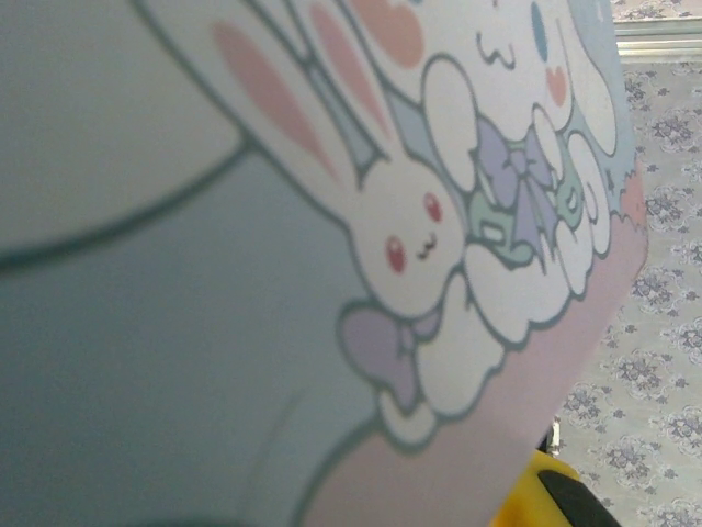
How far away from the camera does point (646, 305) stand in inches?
22.98

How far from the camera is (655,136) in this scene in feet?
2.014

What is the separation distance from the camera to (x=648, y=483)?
1.805ft

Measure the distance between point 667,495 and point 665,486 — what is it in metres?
0.010

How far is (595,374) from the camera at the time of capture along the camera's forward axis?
590 millimetres

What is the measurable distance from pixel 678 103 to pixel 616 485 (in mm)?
538

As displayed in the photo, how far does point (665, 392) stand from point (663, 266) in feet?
0.553

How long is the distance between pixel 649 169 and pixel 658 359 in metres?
0.267

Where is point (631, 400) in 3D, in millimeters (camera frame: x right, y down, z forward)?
(369, 182, 571)

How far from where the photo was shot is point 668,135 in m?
0.609

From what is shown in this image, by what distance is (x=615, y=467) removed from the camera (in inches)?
22.21

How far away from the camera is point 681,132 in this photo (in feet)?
1.982

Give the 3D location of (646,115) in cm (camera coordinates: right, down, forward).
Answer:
(42.4, -21.7, 62.2)

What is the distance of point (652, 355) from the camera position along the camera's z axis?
1.878 feet
